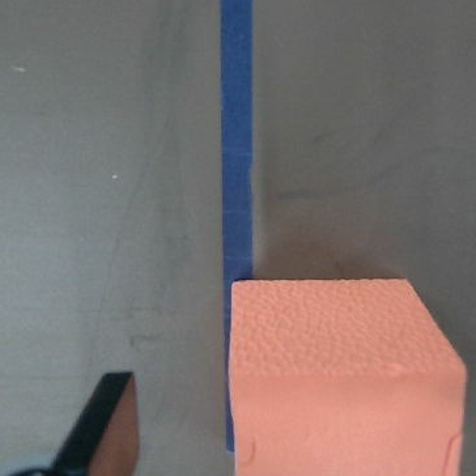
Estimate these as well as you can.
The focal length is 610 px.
> Give the lateral move that would center the gripper on the orange block seen at (x=345, y=377).
right: 7 millimeters
